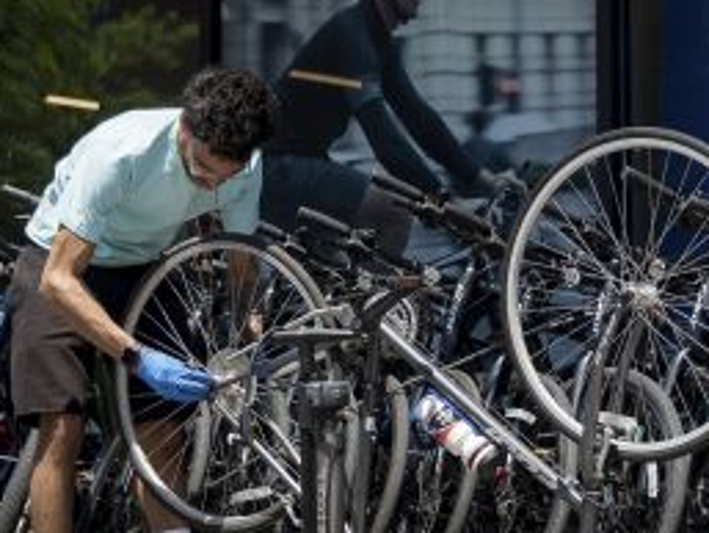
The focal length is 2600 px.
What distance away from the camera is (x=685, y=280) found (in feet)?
20.9

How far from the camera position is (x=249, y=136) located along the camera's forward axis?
634 centimetres

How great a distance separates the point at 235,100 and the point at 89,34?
3265 millimetres

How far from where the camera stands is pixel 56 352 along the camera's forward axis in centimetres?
673

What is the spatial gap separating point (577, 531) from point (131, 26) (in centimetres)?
385

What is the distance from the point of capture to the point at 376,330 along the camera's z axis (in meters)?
6.20

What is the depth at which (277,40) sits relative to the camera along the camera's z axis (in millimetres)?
8986

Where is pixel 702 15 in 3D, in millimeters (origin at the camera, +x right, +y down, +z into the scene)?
(1075, -777, 8039)

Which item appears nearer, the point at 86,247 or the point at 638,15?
the point at 86,247

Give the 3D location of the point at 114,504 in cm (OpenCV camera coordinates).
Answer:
(-67, 66, 729)

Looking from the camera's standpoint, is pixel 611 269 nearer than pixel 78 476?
Yes

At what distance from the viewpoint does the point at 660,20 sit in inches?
320

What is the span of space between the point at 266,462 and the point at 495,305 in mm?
812

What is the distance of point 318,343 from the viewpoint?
6160 millimetres

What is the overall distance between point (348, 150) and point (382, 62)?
317mm

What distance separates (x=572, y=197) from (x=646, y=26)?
201cm

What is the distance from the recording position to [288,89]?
8903mm

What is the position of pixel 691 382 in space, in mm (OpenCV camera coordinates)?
(801, 276, 6201)

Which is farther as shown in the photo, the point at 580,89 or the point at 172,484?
the point at 580,89

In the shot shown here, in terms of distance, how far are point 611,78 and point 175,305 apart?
1966 mm

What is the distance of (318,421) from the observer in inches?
233
